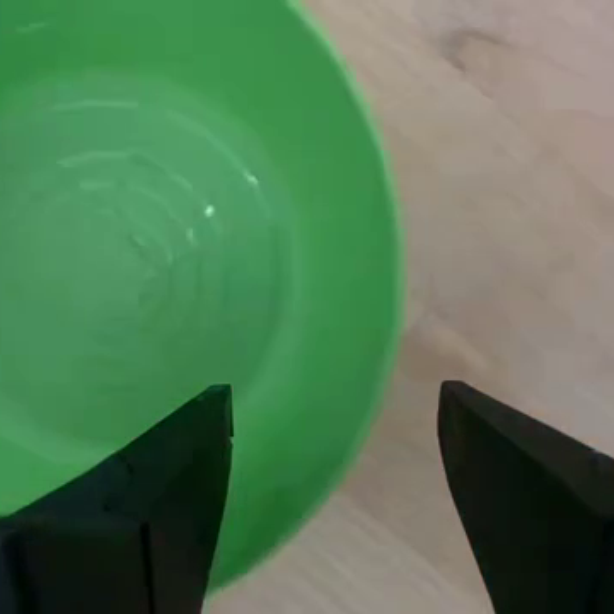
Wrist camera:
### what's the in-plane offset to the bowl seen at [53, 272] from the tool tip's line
63 millimeters left, then 19 millimeters up.

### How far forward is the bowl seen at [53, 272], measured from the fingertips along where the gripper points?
About 27 millimeters.

